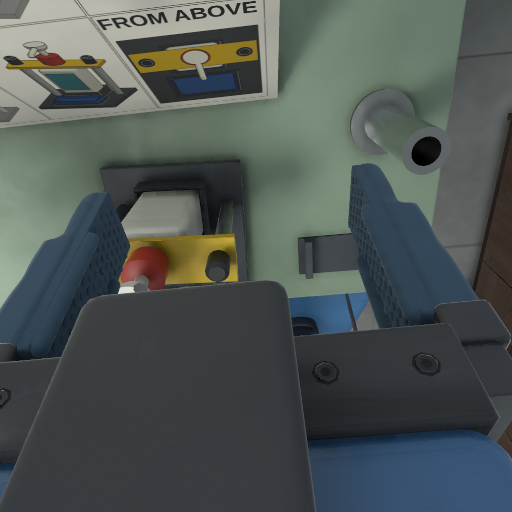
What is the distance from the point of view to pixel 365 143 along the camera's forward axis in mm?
370

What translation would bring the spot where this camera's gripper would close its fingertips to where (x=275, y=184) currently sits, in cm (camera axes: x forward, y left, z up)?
(23.9, -3.0, 5.5)

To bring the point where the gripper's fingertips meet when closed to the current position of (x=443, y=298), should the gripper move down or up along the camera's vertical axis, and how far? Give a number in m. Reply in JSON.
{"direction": "down", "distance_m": 0.030}

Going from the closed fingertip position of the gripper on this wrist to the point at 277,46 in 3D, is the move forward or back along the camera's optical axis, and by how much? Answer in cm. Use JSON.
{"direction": "forward", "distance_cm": 10.8}

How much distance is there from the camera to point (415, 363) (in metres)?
0.067

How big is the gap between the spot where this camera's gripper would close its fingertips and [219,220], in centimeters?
19.2

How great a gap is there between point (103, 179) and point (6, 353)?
0.320 metres

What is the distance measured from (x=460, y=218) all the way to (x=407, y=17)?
112.1 cm

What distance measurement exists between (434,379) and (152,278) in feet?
0.767

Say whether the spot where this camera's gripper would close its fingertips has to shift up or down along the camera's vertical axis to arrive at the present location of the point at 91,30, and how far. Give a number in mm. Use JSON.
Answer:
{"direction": "up", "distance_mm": 116}

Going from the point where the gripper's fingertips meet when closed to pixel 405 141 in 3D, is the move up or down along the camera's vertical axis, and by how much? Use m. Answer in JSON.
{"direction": "up", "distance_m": 0.061}

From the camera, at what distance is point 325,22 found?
0.325 meters

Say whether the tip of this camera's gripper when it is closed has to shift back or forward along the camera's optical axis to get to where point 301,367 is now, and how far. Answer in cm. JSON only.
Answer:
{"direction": "back", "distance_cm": 8.7}

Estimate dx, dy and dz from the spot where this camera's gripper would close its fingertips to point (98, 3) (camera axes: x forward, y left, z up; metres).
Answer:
(0.050, 0.076, 0.117)

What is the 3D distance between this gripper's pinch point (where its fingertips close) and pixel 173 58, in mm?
170

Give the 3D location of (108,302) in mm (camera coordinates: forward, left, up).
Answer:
(56, 22, -7)

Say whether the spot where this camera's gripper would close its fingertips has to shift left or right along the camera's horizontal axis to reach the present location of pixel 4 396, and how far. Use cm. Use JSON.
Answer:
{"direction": "left", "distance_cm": 3.8}

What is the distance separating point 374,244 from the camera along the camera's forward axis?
11.4 centimetres

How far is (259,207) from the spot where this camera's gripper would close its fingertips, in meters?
0.254

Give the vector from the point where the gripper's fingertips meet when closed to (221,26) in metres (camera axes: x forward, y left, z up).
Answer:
(0.080, 0.012, 0.123)
